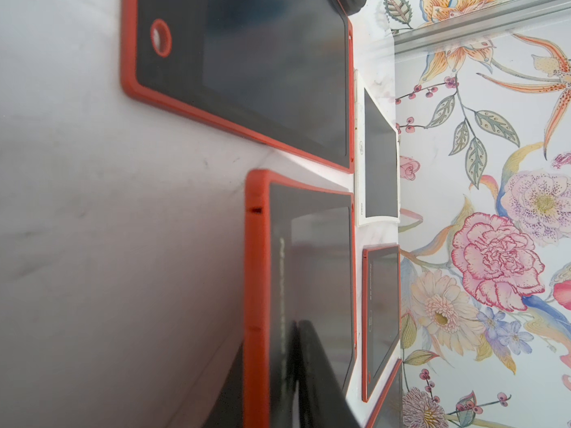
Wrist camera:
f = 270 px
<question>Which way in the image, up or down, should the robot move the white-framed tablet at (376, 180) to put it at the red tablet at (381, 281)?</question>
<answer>down</answer>
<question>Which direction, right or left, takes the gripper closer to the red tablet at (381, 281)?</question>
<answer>right</answer>
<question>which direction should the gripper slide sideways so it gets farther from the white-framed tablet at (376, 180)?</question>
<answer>left</answer>
